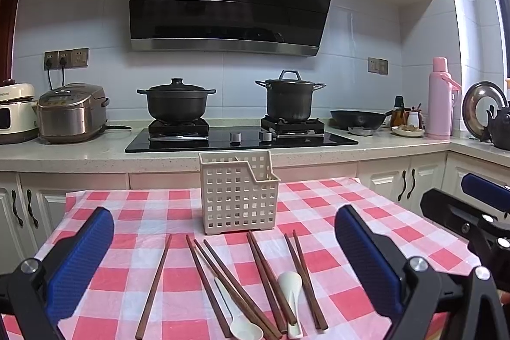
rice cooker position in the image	x=70, y=113
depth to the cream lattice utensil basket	19.2 inches
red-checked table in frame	Yes
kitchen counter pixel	x=31, y=152
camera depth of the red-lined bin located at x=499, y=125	Not visible
